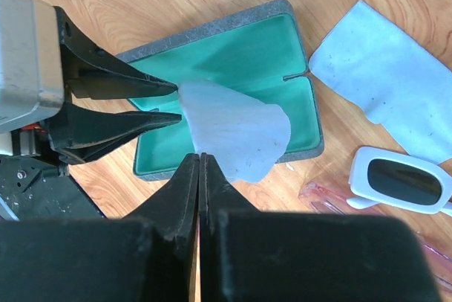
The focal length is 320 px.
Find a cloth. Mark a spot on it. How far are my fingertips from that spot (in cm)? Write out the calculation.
Where the fingertips would meet: at (185, 160), depth ≈ 14.9 cm
Cloth: at (369, 62), depth ≈ 24.0 cm
Ahead = object depth − fingertip depth = 24.0 − 14.9 = 9.1 cm
Right of the fingertips ≈ 13.5 cm
Down from the fingertips ≈ -6.3 cm
Straight-line distance = √(ahead² + right² + down²) = √(9.1² + 13.5² + (-6.3)²) = 17.5 cm
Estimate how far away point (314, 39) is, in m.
0.256
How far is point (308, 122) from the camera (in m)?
0.236
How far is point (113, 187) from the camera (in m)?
0.366
